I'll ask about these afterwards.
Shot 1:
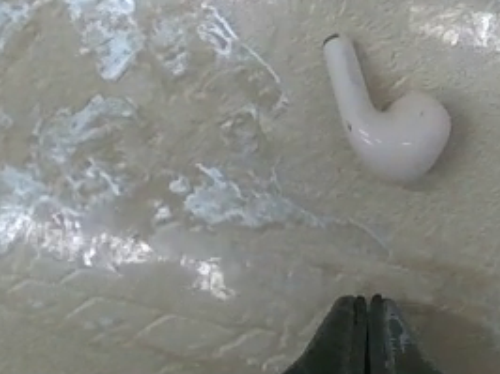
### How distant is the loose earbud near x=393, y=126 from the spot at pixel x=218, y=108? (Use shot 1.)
about 1.5 inches

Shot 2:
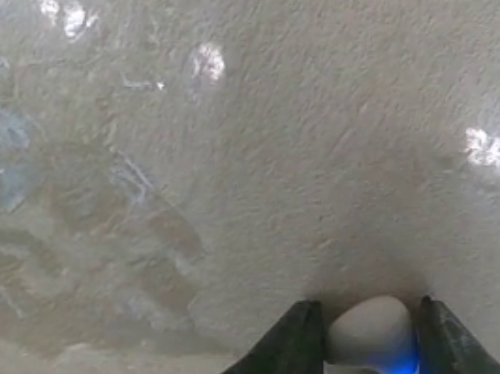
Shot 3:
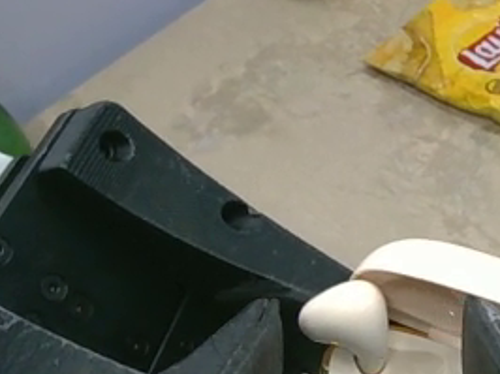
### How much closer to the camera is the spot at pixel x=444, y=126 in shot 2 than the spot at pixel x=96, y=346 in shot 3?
1.9 inches

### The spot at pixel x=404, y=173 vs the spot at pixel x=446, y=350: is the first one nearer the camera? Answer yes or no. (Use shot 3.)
no

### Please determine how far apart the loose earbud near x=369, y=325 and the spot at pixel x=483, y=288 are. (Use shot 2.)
about 1.0 inches

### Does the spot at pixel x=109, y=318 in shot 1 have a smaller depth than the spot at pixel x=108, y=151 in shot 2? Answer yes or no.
no

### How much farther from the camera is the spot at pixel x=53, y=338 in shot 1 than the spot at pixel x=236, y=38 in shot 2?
1.7 inches

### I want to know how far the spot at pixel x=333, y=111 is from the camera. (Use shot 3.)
about 26.5 inches

